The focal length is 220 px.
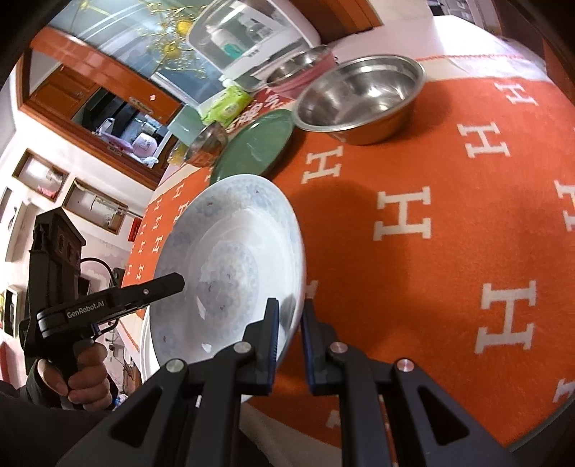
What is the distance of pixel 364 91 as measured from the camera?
0.21m

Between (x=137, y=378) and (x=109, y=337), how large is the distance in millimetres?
512

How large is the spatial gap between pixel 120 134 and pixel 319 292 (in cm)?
236.7

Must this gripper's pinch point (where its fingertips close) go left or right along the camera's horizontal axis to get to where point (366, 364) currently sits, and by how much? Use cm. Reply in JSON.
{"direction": "right", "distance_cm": 2.6}

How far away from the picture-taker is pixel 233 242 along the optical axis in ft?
0.57

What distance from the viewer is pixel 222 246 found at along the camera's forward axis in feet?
0.59

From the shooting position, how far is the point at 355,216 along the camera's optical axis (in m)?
0.18

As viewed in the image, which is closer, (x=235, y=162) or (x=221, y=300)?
(x=221, y=300)

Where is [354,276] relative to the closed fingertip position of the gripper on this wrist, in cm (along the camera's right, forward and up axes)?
(4.9, 3.0, 1.5)

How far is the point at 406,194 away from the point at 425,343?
0.371 feet

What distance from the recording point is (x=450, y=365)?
93 mm

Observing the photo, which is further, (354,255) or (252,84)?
(252,84)

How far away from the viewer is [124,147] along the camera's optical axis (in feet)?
3.69

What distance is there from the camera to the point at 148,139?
4.402 feet

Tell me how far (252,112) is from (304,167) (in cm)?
30.9

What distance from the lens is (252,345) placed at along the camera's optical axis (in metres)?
0.08

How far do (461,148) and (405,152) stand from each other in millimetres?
56

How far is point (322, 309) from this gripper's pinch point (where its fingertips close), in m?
0.05

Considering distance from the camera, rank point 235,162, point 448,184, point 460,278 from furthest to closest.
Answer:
1. point 235,162
2. point 448,184
3. point 460,278

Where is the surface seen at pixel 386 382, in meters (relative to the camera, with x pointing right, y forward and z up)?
(0.034, 0.060, -0.047)

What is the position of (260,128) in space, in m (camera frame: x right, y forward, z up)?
(-0.048, 0.336, 0.204)

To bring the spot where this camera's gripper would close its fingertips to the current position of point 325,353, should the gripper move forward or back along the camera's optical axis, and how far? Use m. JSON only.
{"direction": "back", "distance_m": 0.055}

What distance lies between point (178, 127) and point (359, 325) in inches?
26.47

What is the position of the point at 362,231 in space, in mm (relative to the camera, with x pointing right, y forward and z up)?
(59, 169, 13)

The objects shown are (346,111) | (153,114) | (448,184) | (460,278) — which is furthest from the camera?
(153,114)

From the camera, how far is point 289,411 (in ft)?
0.47
